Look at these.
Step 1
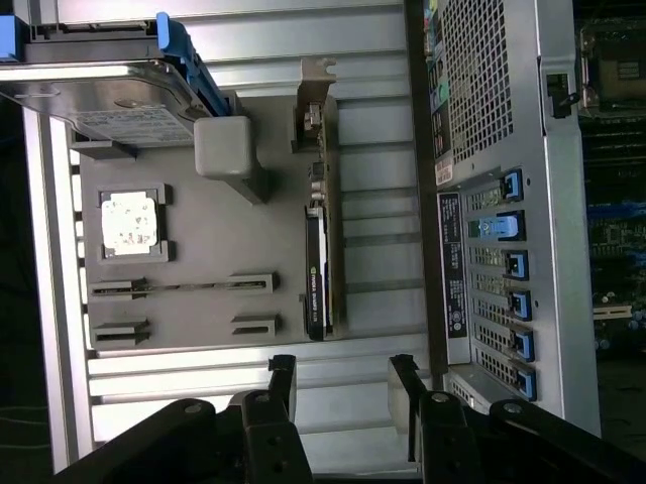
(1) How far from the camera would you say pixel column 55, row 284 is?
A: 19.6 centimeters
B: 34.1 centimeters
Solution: B: 34.1 centimeters
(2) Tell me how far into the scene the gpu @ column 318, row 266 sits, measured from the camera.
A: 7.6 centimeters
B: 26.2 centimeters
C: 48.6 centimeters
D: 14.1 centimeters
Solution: B: 26.2 centimeters
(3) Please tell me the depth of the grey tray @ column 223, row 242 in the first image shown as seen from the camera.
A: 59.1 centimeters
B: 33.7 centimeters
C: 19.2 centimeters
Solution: B: 33.7 centimeters
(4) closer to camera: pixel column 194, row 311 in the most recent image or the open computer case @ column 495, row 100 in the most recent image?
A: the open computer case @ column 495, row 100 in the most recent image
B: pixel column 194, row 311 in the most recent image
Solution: A: the open computer case @ column 495, row 100 in the most recent image
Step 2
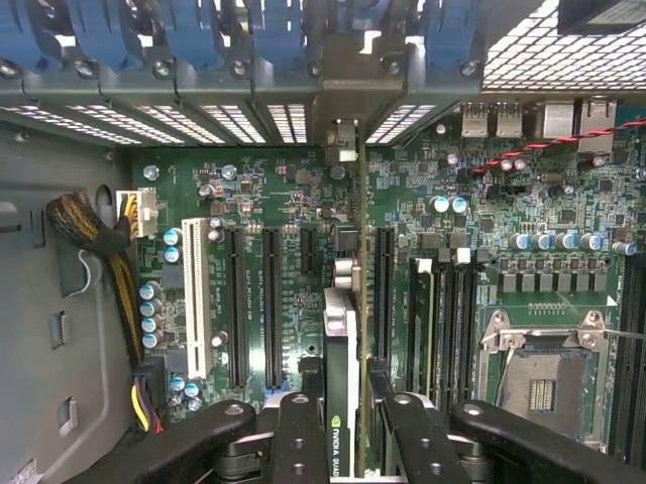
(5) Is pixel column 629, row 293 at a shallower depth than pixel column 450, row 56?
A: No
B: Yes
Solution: A: No
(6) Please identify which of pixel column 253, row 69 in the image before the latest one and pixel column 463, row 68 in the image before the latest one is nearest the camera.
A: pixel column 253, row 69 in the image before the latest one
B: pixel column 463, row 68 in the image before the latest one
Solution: B: pixel column 463, row 68 in the image before the latest one
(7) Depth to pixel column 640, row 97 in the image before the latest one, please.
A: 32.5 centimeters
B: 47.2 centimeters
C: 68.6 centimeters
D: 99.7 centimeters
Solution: A: 32.5 centimeters
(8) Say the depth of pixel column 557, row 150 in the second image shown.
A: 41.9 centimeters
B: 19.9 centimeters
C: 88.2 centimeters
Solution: B: 19.9 centimeters
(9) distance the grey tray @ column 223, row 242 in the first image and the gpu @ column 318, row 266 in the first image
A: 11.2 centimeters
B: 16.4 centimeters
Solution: A: 11.2 centimeters
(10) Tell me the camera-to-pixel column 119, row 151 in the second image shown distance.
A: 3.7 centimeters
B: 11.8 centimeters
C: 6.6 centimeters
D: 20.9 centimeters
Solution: D: 20.9 centimeters
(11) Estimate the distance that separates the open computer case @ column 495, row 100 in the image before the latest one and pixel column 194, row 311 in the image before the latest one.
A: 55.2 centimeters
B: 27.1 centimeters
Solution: B: 27.1 centimeters
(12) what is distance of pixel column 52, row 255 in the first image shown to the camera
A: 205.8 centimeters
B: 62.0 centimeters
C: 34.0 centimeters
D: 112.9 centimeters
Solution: C: 34.0 centimeters
